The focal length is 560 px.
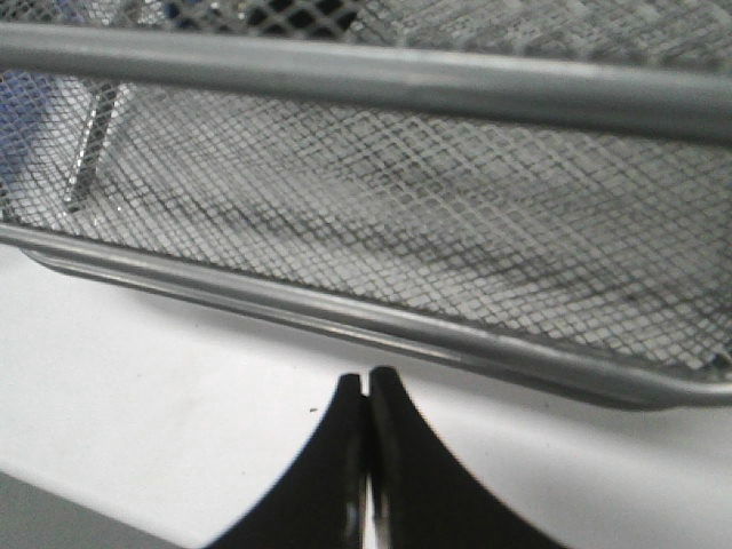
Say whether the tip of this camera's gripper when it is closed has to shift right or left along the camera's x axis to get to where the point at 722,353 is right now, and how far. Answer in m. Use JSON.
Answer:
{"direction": "right", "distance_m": 0.086}

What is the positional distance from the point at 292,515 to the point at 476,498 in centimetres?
2.2

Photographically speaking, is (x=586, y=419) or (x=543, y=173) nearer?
(x=586, y=419)

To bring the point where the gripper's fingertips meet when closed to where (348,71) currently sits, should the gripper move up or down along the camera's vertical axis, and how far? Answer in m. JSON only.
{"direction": "up", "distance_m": 0.073}

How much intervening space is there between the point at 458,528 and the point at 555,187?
0.169m

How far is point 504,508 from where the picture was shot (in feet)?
0.220

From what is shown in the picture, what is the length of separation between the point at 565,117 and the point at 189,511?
0.191 m

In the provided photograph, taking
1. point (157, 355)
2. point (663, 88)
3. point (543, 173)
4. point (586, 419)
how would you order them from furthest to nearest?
1. point (157, 355)
2. point (543, 173)
3. point (586, 419)
4. point (663, 88)

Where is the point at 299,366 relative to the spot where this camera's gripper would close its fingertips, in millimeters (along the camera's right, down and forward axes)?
(-28, 9, 103)

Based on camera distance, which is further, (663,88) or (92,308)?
(92,308)

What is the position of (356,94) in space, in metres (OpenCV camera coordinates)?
(-0.001, -0.037, 0.125)

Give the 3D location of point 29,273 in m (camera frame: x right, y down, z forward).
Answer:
(-0.161, 0.006, 0.274)

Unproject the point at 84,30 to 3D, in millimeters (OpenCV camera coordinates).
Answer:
(-68, -57, 140)

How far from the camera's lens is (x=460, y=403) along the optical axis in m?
0.200

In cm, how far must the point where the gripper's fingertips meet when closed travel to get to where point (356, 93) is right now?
7.0

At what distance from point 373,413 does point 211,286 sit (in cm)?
11.5

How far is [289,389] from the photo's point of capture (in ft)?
0.714

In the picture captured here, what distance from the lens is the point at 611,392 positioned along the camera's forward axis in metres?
0.149

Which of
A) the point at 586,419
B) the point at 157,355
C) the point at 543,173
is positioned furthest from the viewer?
the point at 157,355

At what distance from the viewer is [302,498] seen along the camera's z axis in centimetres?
7.1

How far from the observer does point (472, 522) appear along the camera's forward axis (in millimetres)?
64

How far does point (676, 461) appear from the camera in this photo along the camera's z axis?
17.7cm

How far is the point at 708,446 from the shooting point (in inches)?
6.93

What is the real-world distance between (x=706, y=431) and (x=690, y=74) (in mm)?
121

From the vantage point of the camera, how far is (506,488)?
188 millimetres

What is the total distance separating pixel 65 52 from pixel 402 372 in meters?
0.145

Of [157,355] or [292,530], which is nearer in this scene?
[292,530]
